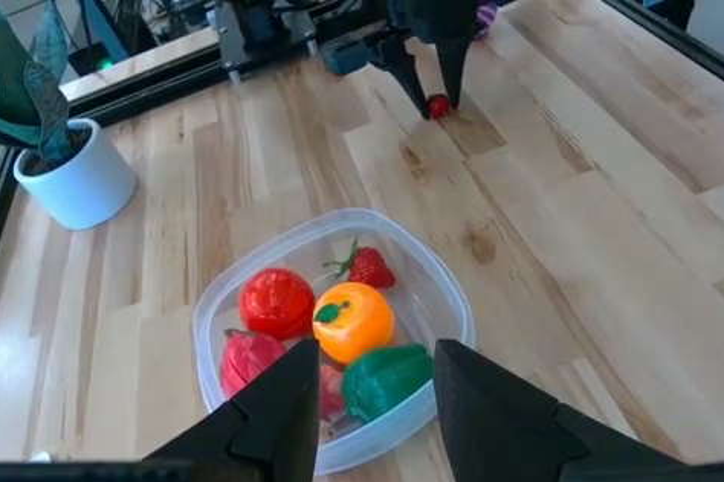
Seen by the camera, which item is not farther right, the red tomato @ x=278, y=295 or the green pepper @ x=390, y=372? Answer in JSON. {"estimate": "the red tomato"}
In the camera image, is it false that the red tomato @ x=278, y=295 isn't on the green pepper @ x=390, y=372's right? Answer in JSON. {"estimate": "no"}
